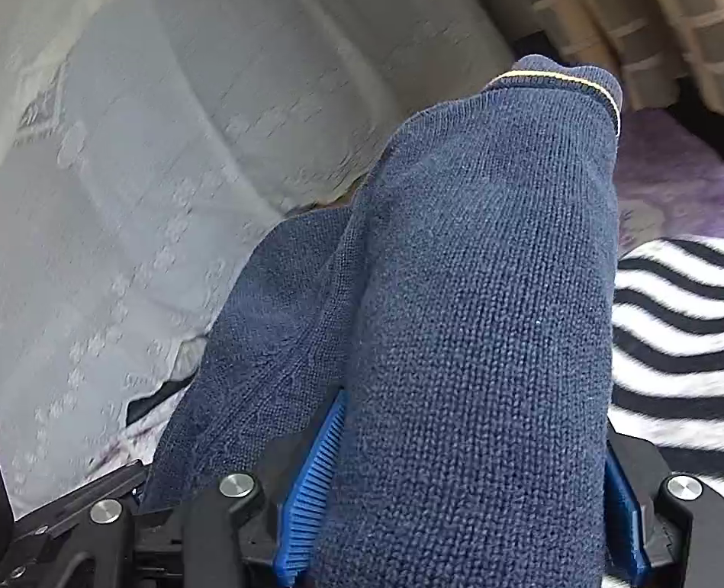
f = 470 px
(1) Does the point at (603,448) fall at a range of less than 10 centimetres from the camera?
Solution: Yep
